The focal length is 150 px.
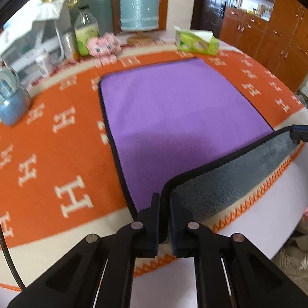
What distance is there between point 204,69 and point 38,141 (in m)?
0.397

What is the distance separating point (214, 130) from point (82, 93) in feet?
0.874

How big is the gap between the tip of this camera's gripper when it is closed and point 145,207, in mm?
35

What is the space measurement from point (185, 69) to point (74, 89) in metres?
0.261

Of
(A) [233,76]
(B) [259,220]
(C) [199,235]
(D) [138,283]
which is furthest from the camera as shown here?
(A) [233,76]

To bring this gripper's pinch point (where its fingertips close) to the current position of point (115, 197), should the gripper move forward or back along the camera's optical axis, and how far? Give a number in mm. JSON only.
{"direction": "forward", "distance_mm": 33}

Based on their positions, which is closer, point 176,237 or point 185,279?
point 176,237

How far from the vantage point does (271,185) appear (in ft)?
0.548

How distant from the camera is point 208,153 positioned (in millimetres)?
188

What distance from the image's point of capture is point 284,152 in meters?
0.185

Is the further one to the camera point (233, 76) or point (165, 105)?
point (233, 76)

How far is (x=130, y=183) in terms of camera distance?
16.6 cm

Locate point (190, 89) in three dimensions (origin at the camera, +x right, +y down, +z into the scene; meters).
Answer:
(0.069, -0.126, 0.257)

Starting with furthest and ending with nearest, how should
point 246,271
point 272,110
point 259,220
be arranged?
point 272,110 → point 259,220 → point 246,271

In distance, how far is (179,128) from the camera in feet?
0.681

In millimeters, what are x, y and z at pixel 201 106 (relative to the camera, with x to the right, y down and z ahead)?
(82, -83, 234)

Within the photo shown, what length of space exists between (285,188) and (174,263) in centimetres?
21.1

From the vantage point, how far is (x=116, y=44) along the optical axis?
31.5 cm

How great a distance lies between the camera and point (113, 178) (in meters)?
0.174

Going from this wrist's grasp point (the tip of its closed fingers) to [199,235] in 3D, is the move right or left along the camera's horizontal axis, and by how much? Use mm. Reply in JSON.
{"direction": "right", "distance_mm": 17}

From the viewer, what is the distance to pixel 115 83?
26.2 cm

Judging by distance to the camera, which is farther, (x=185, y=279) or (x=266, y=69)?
(x=266, y=69)

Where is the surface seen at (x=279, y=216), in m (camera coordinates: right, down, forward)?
(0.188, 0.092, 0.142)

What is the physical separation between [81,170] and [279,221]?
0.969 feet

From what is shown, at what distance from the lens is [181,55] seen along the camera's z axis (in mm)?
360

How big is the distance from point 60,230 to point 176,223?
155 millimetres

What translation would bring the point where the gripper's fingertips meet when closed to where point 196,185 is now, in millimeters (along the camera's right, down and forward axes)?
(36, -9, 11)
